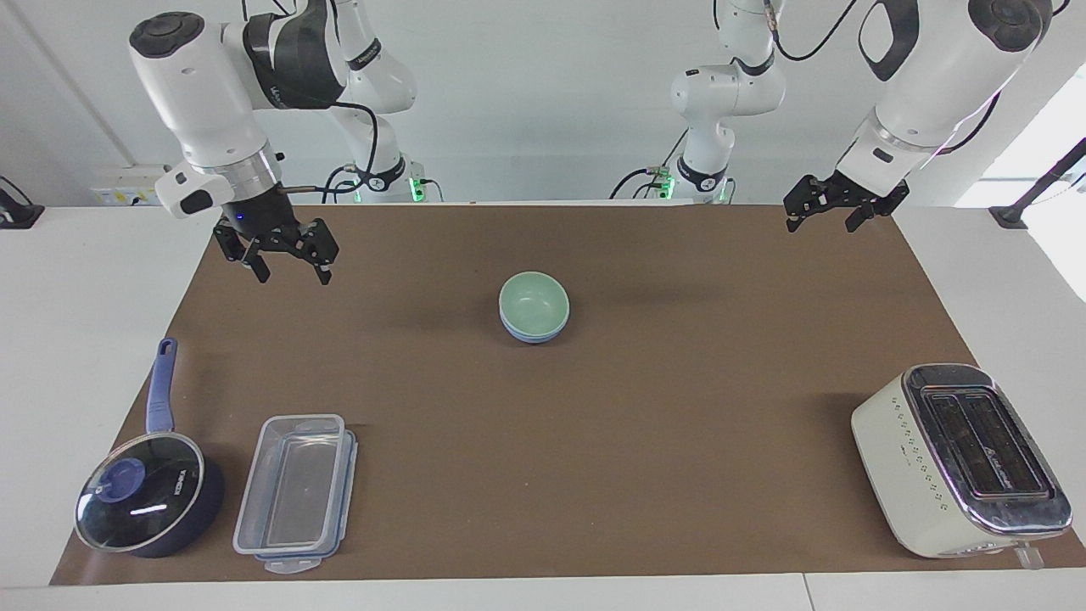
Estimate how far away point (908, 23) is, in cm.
54.1
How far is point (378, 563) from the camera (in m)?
0.790
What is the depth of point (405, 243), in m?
1.170
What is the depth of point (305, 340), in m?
1.016
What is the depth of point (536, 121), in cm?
178.6
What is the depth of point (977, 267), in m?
1.170
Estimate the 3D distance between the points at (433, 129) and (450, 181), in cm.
22.9
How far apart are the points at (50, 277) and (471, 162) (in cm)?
122.5
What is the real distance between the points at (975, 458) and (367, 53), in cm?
124.7
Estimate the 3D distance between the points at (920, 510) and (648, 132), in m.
1.430
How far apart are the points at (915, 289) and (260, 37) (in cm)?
126.5
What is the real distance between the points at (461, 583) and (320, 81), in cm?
70.5
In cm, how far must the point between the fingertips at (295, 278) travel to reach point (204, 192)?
20.0
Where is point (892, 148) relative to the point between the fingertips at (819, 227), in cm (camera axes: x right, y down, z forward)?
-2.2, -6.0, -19.9
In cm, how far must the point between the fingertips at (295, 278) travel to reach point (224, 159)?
22.5
